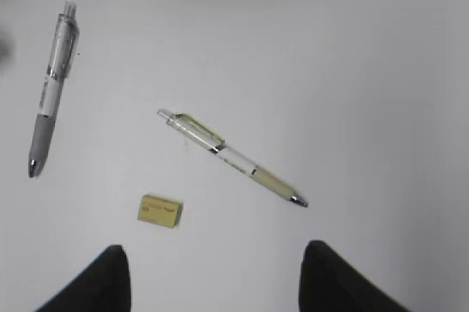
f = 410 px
The gap between the jaw tips and the pen located at [183, 123] is about 234 mm.
In the pointing direction, the distance still to close between the jaws and the eraser is 210 mm.
The lateral shift required before the jaws line up with the eraser is 46 mm left.
